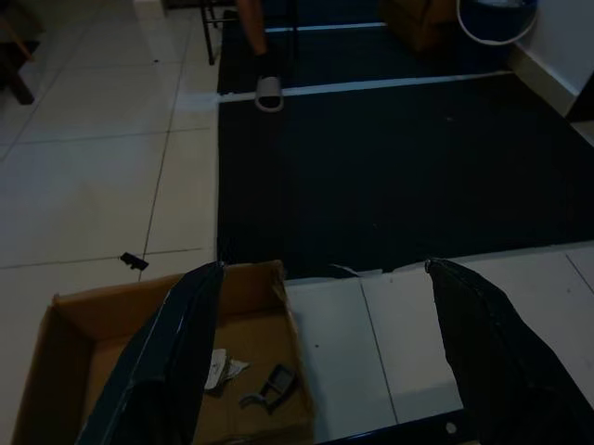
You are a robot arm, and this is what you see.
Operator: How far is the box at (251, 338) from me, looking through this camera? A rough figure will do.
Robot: 32 inches
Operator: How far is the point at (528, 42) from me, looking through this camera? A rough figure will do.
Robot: 56 inches
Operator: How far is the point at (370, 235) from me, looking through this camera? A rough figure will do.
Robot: 39 inches
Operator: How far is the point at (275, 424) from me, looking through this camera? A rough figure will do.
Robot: 28 inches
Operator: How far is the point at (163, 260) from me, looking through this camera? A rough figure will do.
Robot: 38 inches
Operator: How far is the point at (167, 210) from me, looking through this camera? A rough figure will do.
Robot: 42 inches
